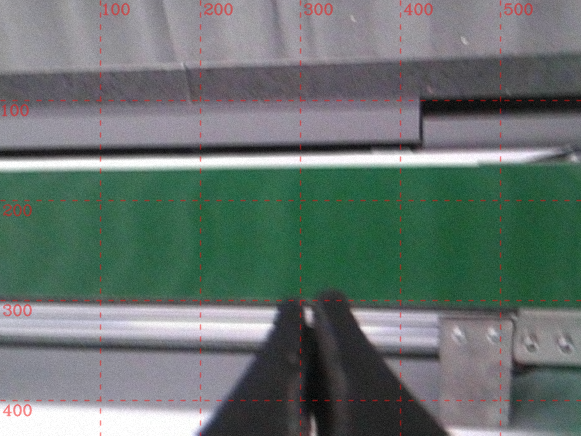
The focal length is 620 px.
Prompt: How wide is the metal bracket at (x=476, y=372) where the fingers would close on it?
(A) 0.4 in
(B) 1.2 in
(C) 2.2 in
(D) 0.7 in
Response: B

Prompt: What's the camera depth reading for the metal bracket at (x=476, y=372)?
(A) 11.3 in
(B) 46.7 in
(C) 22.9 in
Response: A

